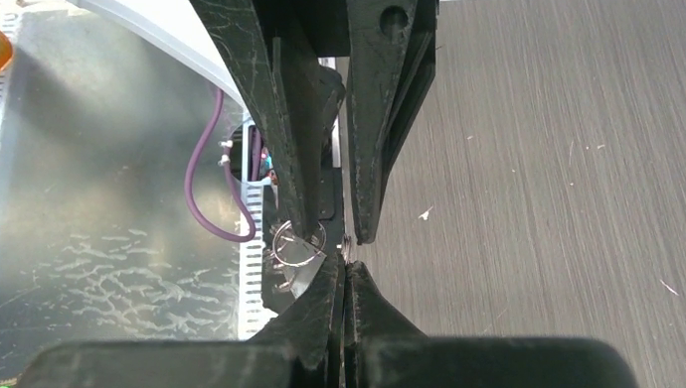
### What distance is the surface at [290, 159] from the camera at in mm? Roughly is fine.
146 mm

### How much distance separates the camera from the surface at [685, 264] in mm? Roughly is fine.
489 mm

### how far away is the surface at [388, 244] from the camera in this shot
Answer in mm. Roughly is fine.
518 mm

